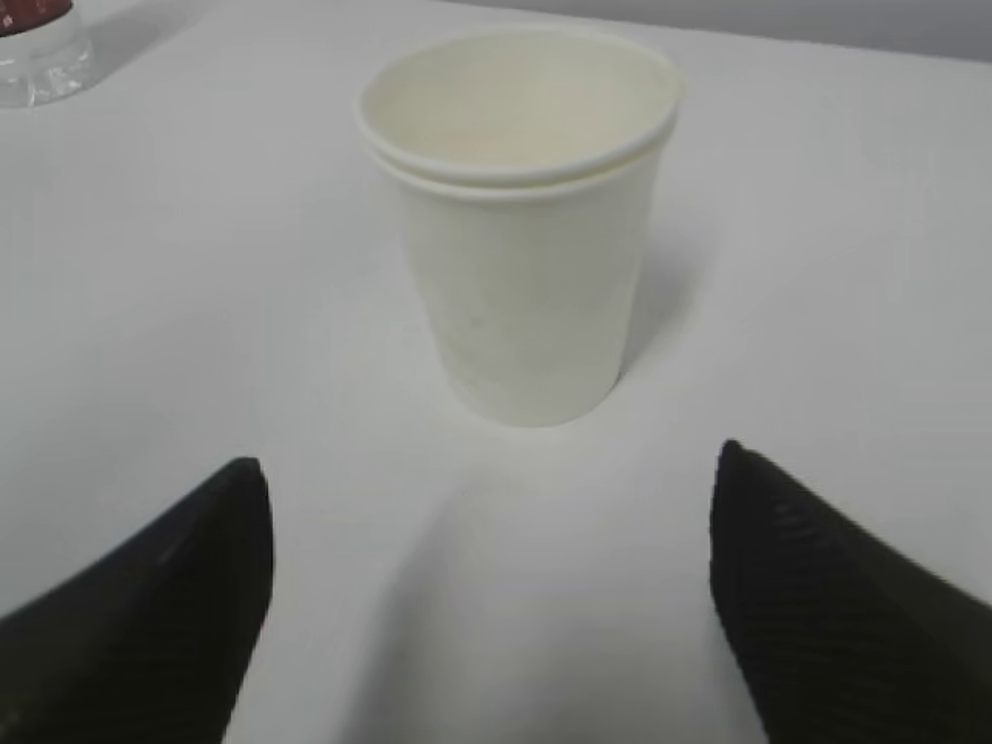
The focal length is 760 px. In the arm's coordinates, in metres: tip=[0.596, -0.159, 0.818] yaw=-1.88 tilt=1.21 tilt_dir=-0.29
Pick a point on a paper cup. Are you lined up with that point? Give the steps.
Paper cup: pixel (523, 217)
Where the gripper would land, going straight down: (507, 666)
Error right in the image ≈ 0.008 m
Error up in the image ≈ 0.066 m
Image right, in the arm's axes = (cos(yaw), sin(yaw)) = (cos(-1.88), sin(-1.88)) = (-0.304, -0.953)
Image up, in the arm's axes = (-sin(yaw), cos(yaw)) = (0.953, -0.304)
Move = error right × image right + error up × image up = 0.008 × (-0.304, -0.953) + 0.066 × (0.953, -0.304) = (0.060, -0.028) m
Target = tip + move = (0.596, -0.159) + (0.060, -0.028) = (0.656, -0.187) m
Distance to move = √(0.060² + (-0.028)²) = 0.066 m
Lined up (within 0.02 m)? 0.066 ≥ 0.02, so no
